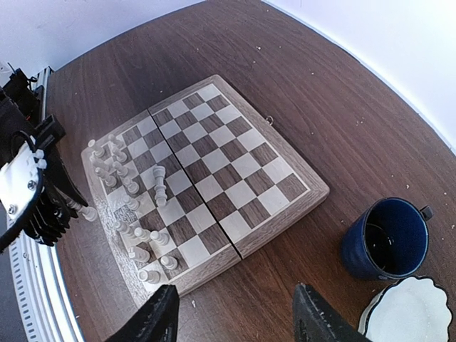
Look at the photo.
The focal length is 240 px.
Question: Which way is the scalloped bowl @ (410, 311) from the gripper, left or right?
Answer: right

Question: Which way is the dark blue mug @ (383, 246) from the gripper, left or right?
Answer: right

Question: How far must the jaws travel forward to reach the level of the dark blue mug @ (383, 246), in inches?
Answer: around 5.6 inches

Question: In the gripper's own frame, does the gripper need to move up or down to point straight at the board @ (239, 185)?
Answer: down

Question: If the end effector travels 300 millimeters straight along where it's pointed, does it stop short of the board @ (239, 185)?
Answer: no

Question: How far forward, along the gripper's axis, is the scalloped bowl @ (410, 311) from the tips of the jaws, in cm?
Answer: around 5.2 centimeters

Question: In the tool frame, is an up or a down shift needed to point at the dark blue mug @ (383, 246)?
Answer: down

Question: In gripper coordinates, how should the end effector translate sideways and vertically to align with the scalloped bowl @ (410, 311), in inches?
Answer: 8.4 inches to the right, then 5.9 inches down

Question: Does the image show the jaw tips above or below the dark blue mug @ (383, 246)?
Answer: below

